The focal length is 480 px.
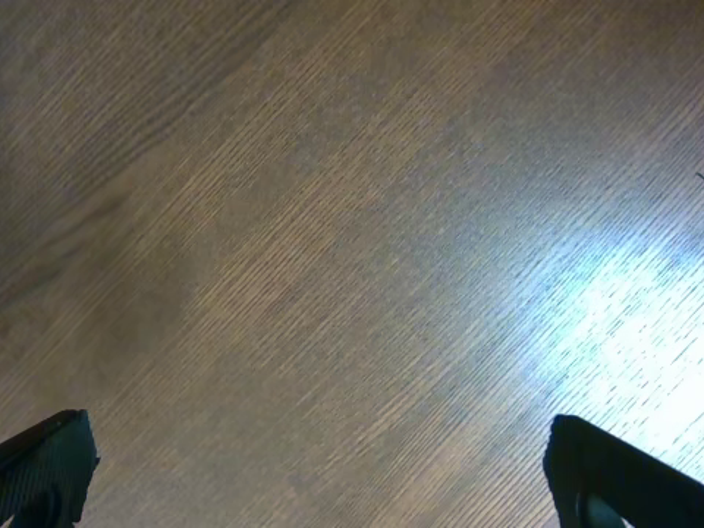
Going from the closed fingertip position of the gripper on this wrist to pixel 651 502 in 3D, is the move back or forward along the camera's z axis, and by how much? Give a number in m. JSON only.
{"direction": "back", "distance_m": 0.025}

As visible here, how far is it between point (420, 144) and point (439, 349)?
11.0 centimetres

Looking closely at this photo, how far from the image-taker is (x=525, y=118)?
25.8 centimetres

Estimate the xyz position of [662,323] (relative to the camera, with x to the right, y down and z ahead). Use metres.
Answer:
(0.164, 0.031, 0.263)

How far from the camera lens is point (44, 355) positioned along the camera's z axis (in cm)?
25.3

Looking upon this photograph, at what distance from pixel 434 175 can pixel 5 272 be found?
0.799 feet

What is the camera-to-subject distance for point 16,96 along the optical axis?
0.249 m

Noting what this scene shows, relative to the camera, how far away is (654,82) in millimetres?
260

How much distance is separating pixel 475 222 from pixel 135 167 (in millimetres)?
187

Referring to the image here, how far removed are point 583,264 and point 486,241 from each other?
2.07 inches

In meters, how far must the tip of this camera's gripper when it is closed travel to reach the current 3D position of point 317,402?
0.169

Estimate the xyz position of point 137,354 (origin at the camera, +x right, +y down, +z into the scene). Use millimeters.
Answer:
(-119, 50, 254)

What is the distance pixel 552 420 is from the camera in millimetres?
263

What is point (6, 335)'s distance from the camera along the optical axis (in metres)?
0.252

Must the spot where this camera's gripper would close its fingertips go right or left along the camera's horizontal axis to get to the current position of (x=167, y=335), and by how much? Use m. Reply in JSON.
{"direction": "left", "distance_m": 0.094}

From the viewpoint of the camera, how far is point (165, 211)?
0.253 metres

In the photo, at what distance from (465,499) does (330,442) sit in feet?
0.260

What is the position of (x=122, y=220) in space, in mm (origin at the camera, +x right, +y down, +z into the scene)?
(-126, -24, 252)

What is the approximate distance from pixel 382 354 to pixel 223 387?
0.088 meters

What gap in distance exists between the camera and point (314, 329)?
257 mm

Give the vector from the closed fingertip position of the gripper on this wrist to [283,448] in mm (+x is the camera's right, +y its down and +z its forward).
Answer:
(-30, 66, 164)

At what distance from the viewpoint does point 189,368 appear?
256mm
